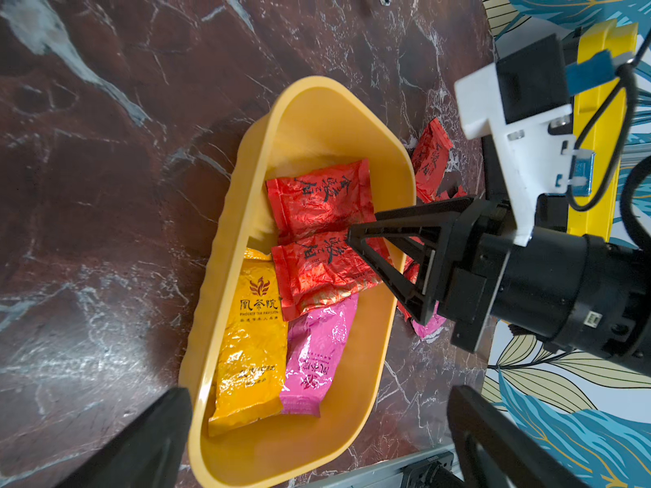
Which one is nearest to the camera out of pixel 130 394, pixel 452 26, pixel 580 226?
pixel 130 394

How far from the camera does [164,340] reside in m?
0.181

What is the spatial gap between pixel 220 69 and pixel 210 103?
0.024 meters

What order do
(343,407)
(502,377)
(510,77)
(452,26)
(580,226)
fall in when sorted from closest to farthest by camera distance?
(510,77) < (343,407) < (452,26) < (580,226) < (502,377)

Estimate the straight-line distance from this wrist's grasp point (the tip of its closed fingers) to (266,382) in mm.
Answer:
112

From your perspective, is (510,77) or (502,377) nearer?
(510,77)

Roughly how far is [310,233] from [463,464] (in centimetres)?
16.3

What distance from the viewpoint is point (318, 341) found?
0.232 m

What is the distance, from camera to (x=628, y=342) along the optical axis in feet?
0.440

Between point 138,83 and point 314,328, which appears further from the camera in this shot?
point 314,328

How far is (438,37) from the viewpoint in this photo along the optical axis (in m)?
0.382

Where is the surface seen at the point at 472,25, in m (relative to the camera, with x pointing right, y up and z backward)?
(0.241, 0.336, -0.455)

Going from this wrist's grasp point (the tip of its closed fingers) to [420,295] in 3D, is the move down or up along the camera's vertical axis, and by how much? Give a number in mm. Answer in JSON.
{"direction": "up", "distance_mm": 20}

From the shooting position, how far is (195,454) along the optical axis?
0.445 ft

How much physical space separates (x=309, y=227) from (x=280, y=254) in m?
0.034

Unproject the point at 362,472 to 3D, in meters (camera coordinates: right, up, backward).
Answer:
(0.048, -0.282, -0.361)

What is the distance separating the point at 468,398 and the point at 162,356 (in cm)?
18.2

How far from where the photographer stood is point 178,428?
3.37 inches

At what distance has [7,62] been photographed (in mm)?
122

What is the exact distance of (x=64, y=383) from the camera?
0.148 meters

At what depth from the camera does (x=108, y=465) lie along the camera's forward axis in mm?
60

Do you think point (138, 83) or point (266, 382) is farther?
point (266, 382)

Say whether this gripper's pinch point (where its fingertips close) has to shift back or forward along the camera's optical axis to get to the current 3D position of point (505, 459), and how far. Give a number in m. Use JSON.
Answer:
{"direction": "back", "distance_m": 0.026}

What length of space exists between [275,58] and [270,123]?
0.335 feet

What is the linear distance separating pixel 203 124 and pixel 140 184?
56 millimetres

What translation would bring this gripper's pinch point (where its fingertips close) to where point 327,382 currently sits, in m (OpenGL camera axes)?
(0.004, -0.068, -0.153)

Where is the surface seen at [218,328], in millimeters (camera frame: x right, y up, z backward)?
(-55, -40, -138)
